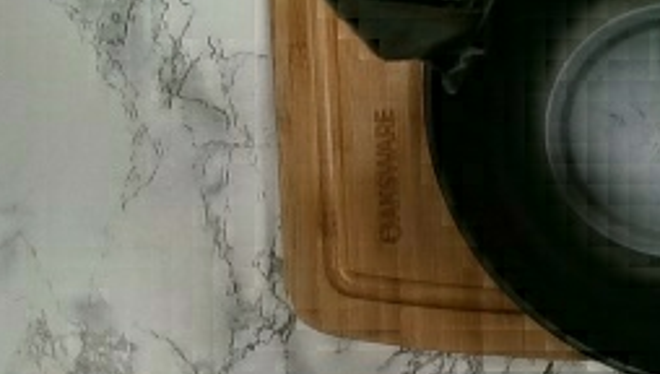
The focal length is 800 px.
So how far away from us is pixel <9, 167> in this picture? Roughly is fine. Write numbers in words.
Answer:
thirty-four centimetres
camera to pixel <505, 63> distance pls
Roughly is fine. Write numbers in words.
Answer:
twenty-eight centimetres
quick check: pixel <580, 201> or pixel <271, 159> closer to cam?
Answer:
pixel <580, 201>
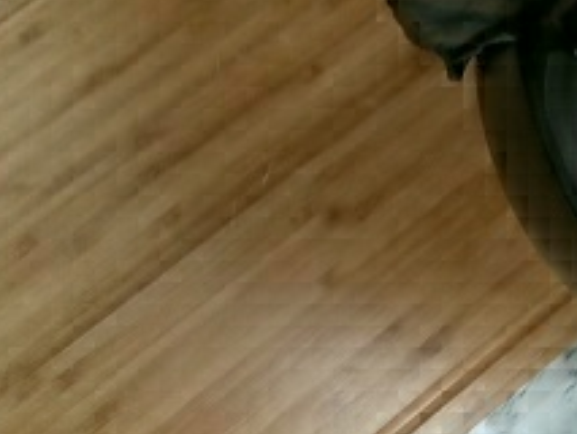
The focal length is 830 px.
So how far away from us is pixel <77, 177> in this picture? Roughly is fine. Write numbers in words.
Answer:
thirty-eight centimetres
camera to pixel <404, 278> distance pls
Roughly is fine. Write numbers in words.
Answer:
thirty-seven centimetres
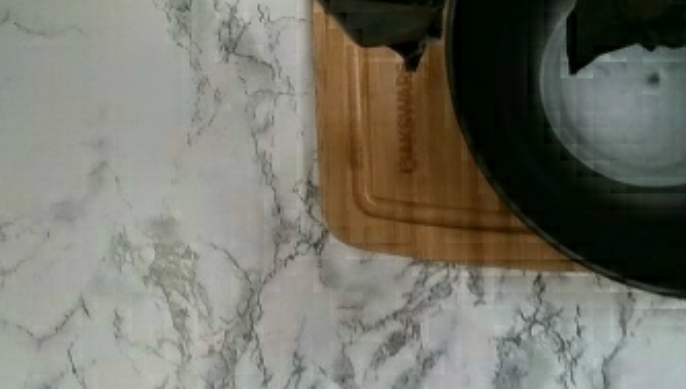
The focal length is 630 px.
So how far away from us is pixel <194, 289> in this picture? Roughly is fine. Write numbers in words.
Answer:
thirty-one centimetres
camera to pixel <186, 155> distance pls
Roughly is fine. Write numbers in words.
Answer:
thirty-two centimetres
